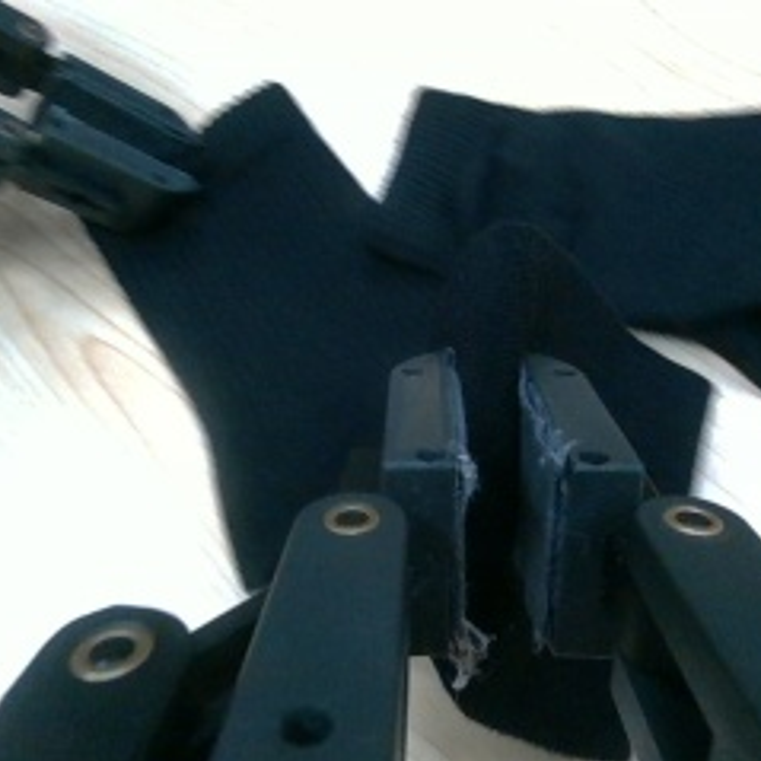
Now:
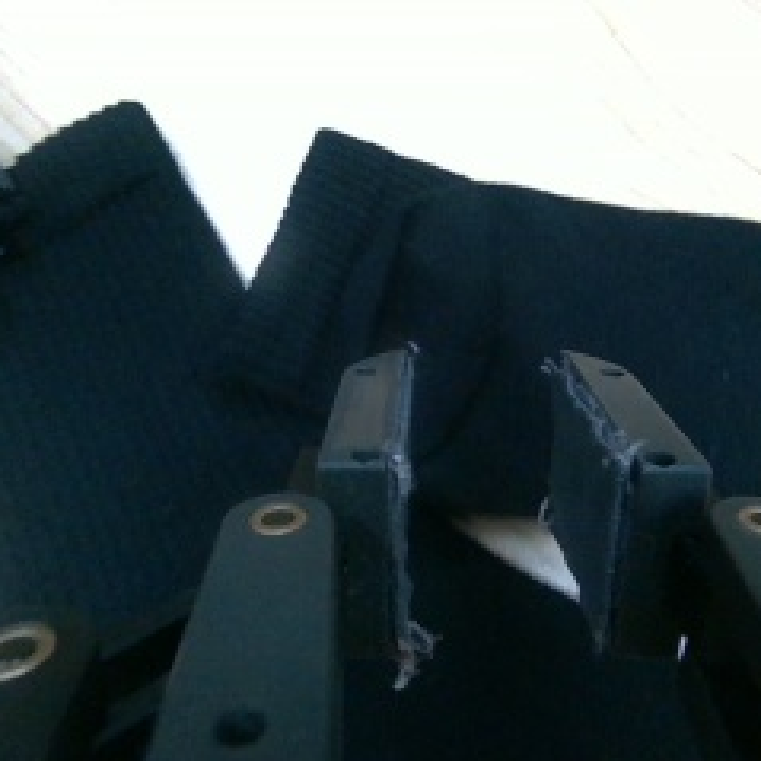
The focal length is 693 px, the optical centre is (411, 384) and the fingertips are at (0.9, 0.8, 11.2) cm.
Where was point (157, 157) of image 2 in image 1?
[296, 121]
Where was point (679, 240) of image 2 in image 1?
[720, 135]
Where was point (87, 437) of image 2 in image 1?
[267, 310]
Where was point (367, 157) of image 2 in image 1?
[455, 101]
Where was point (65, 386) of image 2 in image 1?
[247, 279]
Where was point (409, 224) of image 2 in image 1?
[499, 142]
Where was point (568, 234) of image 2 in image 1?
[625, 139]
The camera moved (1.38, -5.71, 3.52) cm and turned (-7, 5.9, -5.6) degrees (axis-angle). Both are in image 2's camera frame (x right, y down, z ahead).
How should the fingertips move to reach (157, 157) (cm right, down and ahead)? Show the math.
Same point in image 1: (296, 121)
Lens distortion: small
Corrected for the turn = (296, 121) rotated by (7, -5.9, 5.6) degrees = (245, -3)
Parallax in y = -3 − 157 = -160 px
Pixels from centre = -3 − 384 = -387 px
Depth = (focal length × move down − pixels from centre × move ahead) / parallax = (693 × (-5.71) − (-387) × 3.52) / (-160) = (-3957.03 − (-1362.24)) / (-160) = -2594.79 / (-160) = 16.2 cm
Right of the camera = (x − centre x) × depth / focal length = (157 − 411) × 16.2 / 693 = -5.9 cm
Down from the camera = (y − centre y) × depth / focal length = (157 − 384) × 16.2 / 693 = -5.3 cm
From the fingertips = (right, down, depth) − fingertips = (-5.9, -5.3, 16.2) − (0.9, 0.8, 11.2) = (-6.8, -6.1, 5.0) cm
Between the fingers? no
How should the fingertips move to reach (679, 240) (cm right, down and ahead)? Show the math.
Same point in image 1: (720, 135)
Lens distortion: small
Corrected for the turn = (720, 135) rotated by (7, -5.9, 5.6) degrees = (678, 77)
Parallax in y = 77 − 240 = -163 px
Pixels from centre = 77 − 384 = -307 px
Depth = (focal length × move down − pixels from centre × move ahead) / parallax = (693 × (-5.71) − (-307) × 3.52) / (-163) = (-3957.03 − (-1080.64)) / (-163) = -2876.39 / (-163) = 17.6 cm
Right of the camera = (x − centre x) × depth / focal length = (679 − 411) × 17.6 / 693 = 6.8 cm
Down from the camera = (y − centre y) × depth / focal length = (240 − 384) × 17.6 / 693 = -3.7 cm
From the fingertips = (right, down, depth) − fingertips = (6.8, -3.7, 17.6) − (0.9, 0.8, 11.2) = (5.9, -4.5, 6.4) cm
Between the fingers? no
